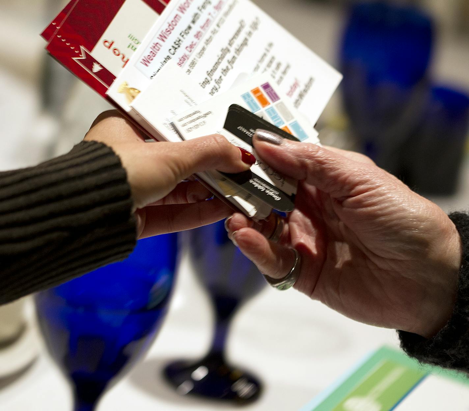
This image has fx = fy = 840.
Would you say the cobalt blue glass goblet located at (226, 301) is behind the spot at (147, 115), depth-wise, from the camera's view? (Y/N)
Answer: Y.
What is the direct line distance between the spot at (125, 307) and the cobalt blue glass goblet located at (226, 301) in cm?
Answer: 11.6 cm.
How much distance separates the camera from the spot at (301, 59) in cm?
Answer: 55.8 cm.
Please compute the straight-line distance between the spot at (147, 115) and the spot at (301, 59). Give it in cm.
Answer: 12.9 cm.
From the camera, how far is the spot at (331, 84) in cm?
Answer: 56.2 cm.
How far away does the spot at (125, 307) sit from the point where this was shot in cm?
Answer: 49.9 cm.
